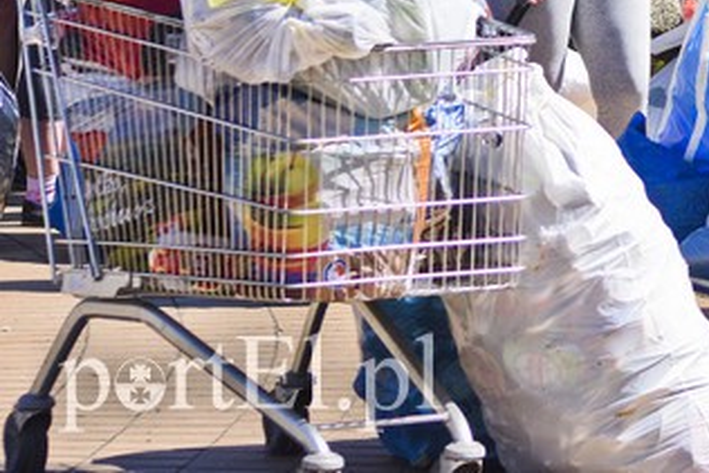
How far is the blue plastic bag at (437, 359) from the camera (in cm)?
984.2
